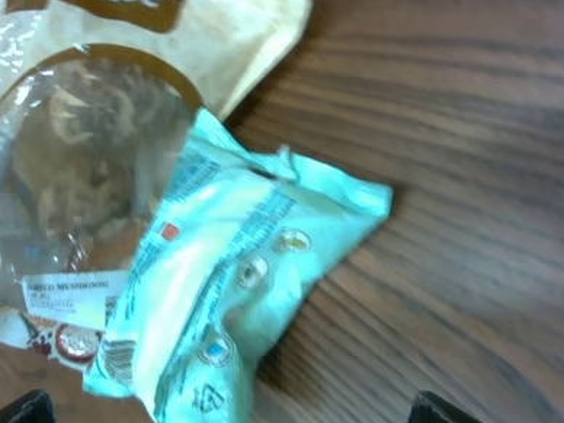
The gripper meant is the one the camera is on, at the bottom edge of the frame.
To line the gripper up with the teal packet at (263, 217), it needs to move 1cm right.
